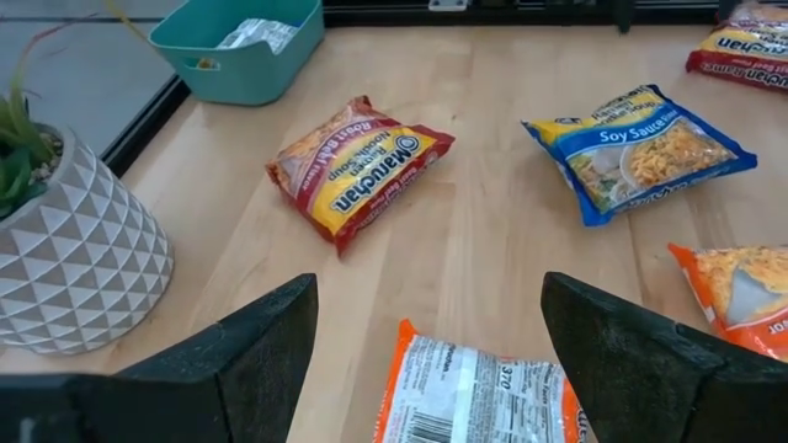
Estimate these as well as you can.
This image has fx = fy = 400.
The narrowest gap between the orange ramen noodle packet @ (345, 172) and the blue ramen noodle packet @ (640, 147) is 60 millimeters.
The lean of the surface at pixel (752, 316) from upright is 78°.
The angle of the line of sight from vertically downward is 38°.
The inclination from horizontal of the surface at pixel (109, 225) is 89°.
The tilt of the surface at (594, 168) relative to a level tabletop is 23°.
